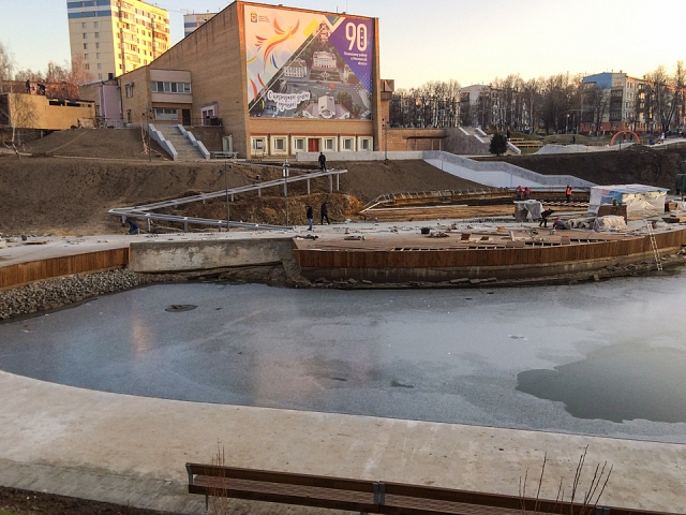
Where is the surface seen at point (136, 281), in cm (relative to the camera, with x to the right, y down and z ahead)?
(-798, 93, 2254)

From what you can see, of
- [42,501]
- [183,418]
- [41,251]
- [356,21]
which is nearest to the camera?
[42,501]

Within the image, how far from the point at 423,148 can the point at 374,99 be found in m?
8.90

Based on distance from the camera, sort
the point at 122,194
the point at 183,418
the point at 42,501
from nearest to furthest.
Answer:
1. the point at 42,501
2. the point at 183,418
3. the point at 122,194

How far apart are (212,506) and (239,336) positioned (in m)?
9.60

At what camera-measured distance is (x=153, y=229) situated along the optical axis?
28.9 m

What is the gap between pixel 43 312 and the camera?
60.1ft

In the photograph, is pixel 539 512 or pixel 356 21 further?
pixel 356 21

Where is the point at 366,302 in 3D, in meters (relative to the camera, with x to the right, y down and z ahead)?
(0.80, 1.54, 19.96)

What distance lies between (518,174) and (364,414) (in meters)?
38.4

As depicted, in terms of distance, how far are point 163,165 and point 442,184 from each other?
20.2 metres

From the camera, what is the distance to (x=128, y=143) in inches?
1743

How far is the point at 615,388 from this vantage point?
38.2 ft

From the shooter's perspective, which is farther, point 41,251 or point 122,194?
point 122,194

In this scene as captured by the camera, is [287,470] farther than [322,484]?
Yes

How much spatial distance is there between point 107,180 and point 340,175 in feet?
47.3

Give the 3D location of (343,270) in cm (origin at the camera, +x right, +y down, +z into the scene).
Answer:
(2, 52, 2232)

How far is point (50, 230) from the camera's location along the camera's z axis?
93.1 feet

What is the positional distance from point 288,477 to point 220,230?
24737 millimetres

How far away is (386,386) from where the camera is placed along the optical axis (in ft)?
39.0

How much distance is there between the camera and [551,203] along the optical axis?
3899cm

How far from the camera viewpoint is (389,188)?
133 feet

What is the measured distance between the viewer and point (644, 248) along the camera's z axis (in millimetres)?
25333
